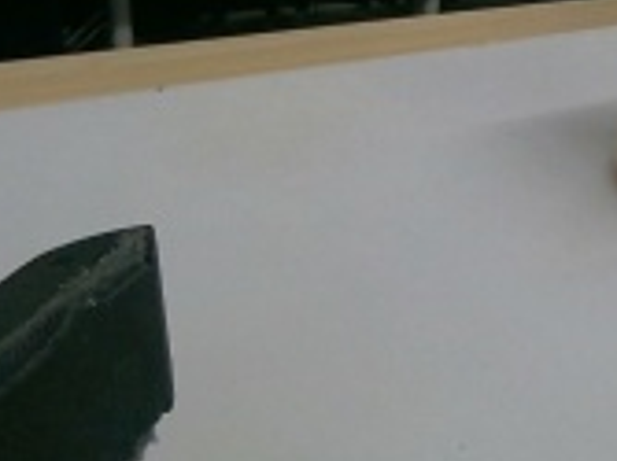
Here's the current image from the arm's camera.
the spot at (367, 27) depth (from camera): 55 cm
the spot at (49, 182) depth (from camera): 34 cm
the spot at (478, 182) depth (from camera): 36 cm
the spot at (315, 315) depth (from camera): 28 cm
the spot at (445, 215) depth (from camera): 33 cm
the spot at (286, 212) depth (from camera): 33 cm
